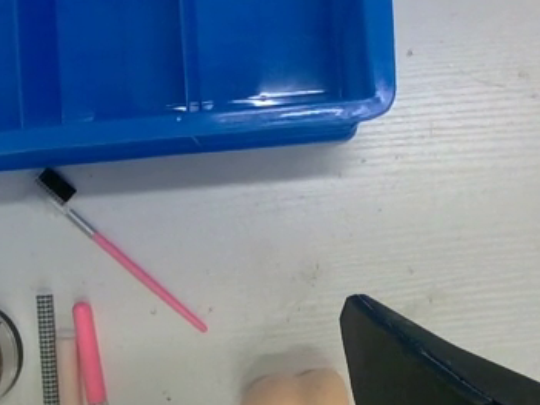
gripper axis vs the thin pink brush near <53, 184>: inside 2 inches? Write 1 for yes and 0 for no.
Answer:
0
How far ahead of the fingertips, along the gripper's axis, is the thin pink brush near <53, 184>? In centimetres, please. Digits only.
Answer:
16.8
